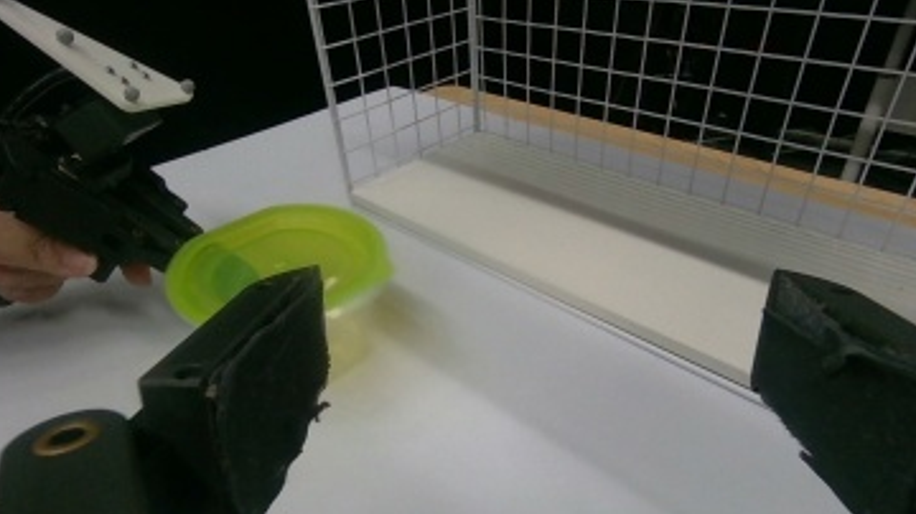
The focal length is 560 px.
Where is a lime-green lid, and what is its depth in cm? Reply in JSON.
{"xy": [288, 237], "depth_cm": 30.9}
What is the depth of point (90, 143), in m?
0.266
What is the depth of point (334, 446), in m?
0.257
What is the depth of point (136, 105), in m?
0.257
